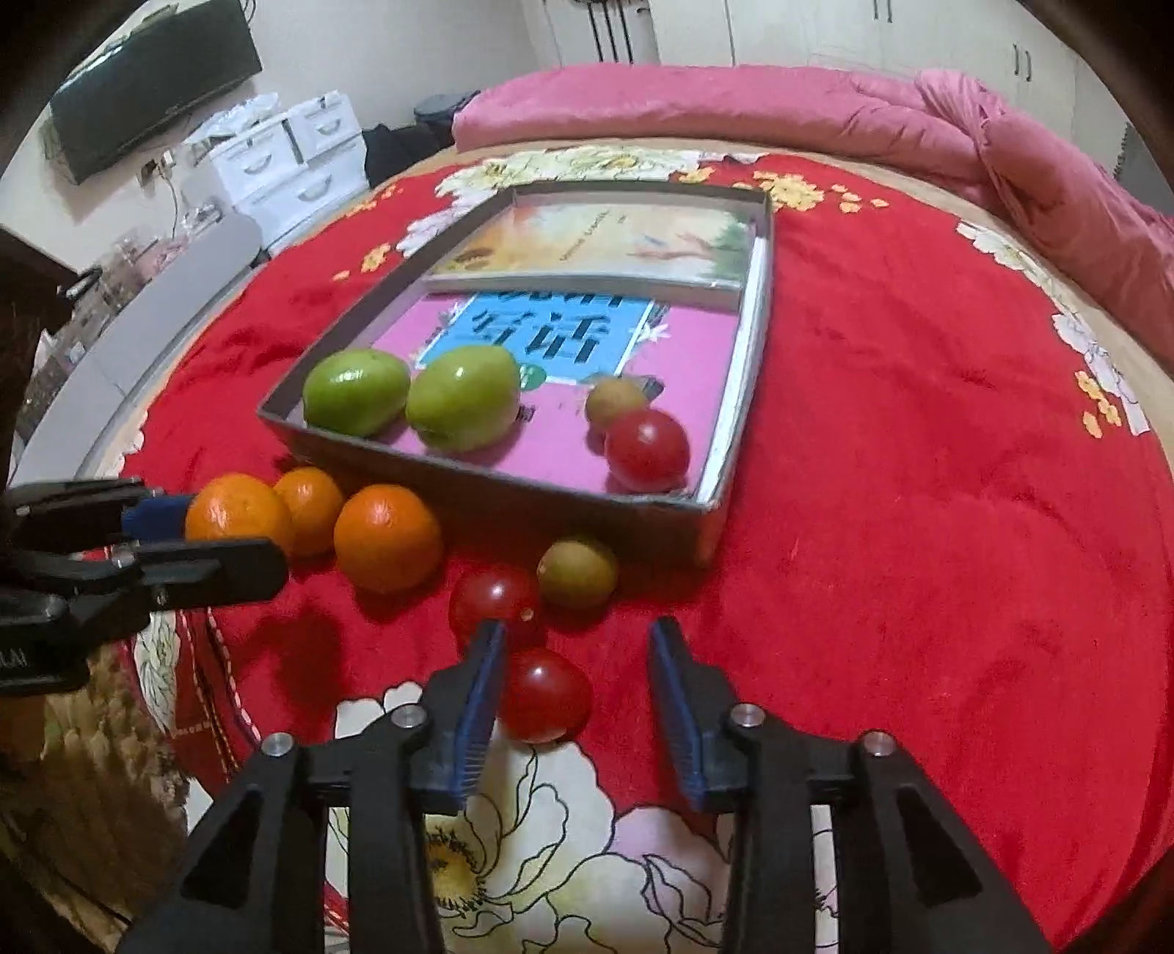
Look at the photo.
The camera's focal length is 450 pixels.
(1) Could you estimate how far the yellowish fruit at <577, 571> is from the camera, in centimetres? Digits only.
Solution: 13.5
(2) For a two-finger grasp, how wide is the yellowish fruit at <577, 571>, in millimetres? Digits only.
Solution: 25
